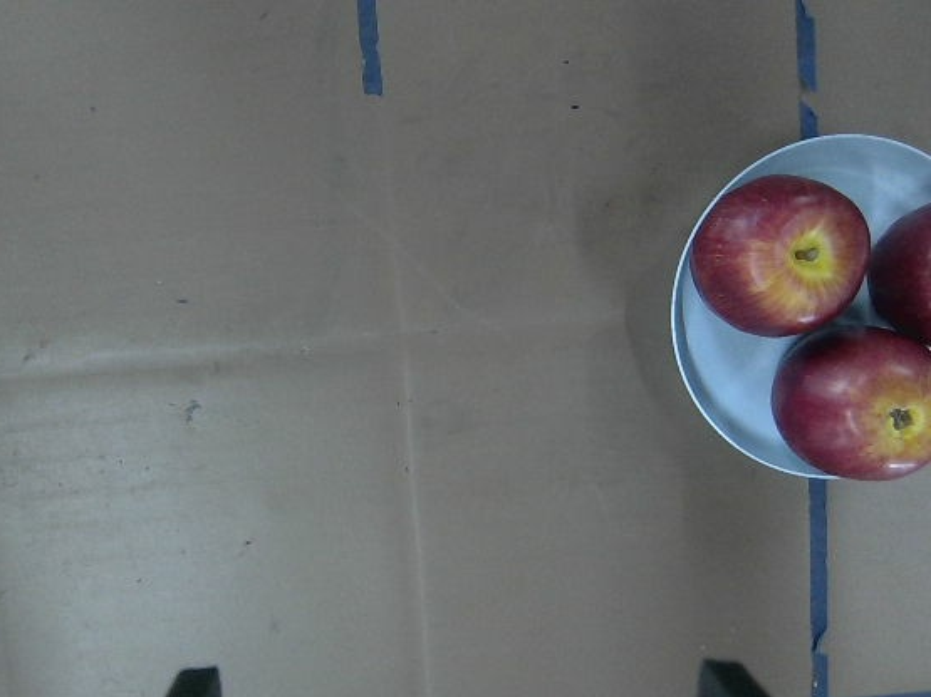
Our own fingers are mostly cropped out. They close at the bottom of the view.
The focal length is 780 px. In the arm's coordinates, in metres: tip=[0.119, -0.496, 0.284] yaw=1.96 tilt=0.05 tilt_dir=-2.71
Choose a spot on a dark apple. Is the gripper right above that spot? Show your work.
Dark apple: pixel (899, 267)
Going straight down, the gripper lands at: (422, 482)
Error right in the image ≈ 0.236 m
Error up in the image ≈ 0.110 m
Image right, in the arm's axes = (cos(yaw), sin(yaw)) = (cos(1.96), sin(1.96)) = (-0.379, 0.925)
Image up, in the arm's axes = (-sin(yaw), cos(yaw)) = (-0.925, -0.379)
Move = error right * image right + error up * image up = 0.236 * (-0.379, 0.925) + 0.110 * (-0.925, -0.379) = (-0.191, 0.177) m
Target = tip + move = (0.119, -0.496) + (-0.191, 0.177) = (-0.072, -0.319) m
Length of the move = sqrt((-0.191)^2 + 0.177^2) = 0.260 m
Lined up (within 0.02 m)? 0.260 >= 0.02, so no
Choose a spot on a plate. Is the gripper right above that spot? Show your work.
Plate: pixel (727, 364)
Going straight down, the gripper lands at: (422, 482)
Error right in the image ≈ 0.166 m
Error up in the image ≈ 0.063 m
Image right, in the arm's axes = (cos(yaw), sin(yaw)) = (cos(1.96), sin(1.96)) = (-0.379, 0.925)
Image up, in the arm's axes = (-sin(yaw), cos(yaw)) = (-0.925, -0.379)
Move = error right * image right + error up * image up = 0.166 * (-0.379, 0.925) + 0.063 * (-0.925, -0.379) = (-0.121, 0.130) m
Target = tip + move = (0.119, -0.496) + (-0.121, 0.130) = (-0.002, -0.366) m
Length of the move = sqrt((-0.121)^2 + 0.130^2) = 0.178 m
Lined up (within 0.02 m)? 0.178 >= 0.02, so no
